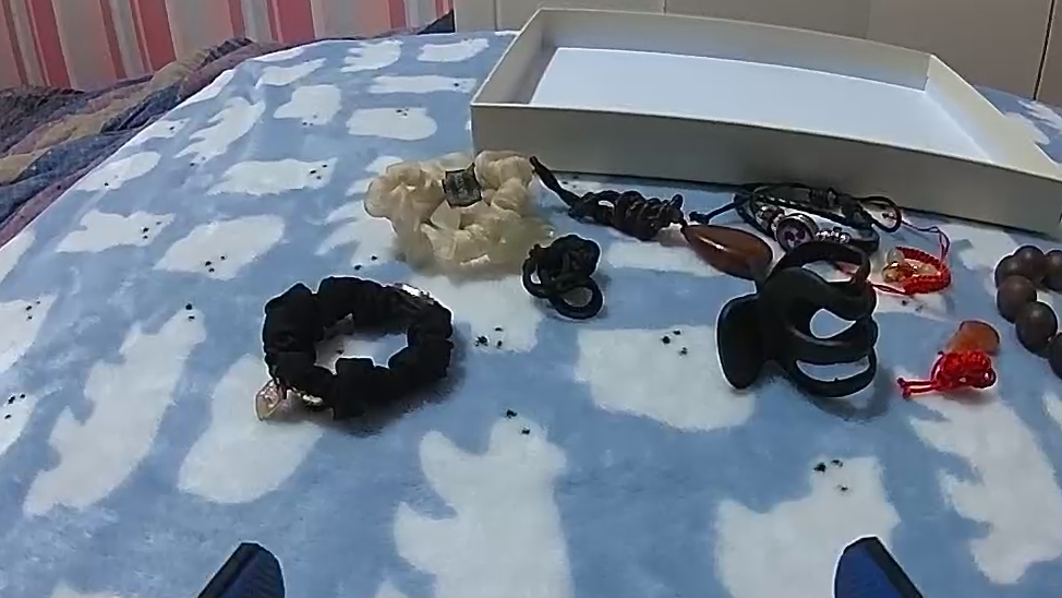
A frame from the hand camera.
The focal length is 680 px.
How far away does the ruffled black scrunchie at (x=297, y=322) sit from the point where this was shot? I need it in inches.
8.2

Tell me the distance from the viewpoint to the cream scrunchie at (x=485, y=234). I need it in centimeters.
25.5

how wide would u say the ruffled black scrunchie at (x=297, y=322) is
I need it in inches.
2.4

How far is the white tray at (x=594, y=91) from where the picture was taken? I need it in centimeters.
42.0

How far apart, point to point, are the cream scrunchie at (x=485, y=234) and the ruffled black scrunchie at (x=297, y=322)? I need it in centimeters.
8.2

